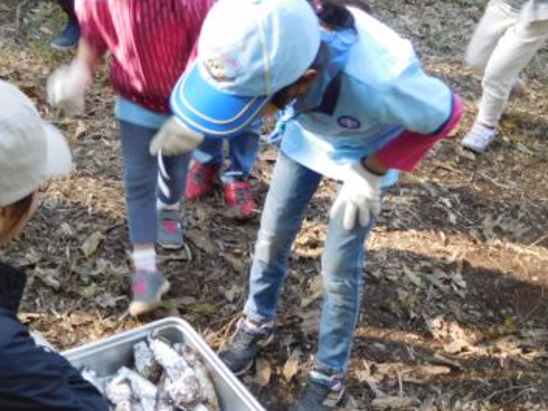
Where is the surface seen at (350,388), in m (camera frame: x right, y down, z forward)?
(0.31, 0.74, 2.92)

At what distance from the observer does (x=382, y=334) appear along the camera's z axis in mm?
3199

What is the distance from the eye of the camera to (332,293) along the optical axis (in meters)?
2.48

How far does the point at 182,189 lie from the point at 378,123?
139 cm

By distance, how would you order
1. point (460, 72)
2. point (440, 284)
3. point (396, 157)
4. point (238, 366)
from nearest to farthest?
point (396, 157) → point (238, 366) → point (440, 284) → point (460, 72)

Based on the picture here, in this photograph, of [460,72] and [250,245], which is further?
[460,72]

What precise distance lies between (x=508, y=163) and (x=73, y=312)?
2.94 metres

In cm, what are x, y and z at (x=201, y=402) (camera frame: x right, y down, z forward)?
(-26, 71, 257)

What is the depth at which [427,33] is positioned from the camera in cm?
619

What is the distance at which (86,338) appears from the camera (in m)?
2.91

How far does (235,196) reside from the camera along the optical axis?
3.72 m

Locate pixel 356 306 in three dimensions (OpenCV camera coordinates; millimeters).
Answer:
(285, 352, 2522)

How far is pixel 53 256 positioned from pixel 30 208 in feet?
5.62

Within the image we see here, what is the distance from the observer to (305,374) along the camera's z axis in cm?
295

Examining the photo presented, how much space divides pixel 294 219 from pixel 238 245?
1009 millimetres

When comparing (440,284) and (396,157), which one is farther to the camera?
(440,284)

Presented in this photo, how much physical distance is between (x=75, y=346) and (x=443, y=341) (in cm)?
159

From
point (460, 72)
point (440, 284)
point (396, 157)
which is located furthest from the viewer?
point (460, 72)

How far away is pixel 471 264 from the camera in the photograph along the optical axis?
3701mm

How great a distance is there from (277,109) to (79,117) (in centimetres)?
256

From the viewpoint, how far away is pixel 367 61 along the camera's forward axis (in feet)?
6.56

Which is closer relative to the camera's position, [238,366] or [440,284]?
[238,366]

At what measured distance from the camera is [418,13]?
21.3ft
